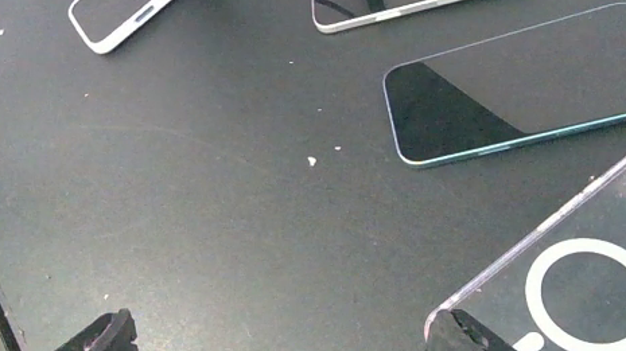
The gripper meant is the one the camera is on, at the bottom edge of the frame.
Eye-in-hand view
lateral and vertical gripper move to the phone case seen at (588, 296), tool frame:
5.9 inches right, 3.9 inches down
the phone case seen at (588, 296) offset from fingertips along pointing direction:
5.0 inches
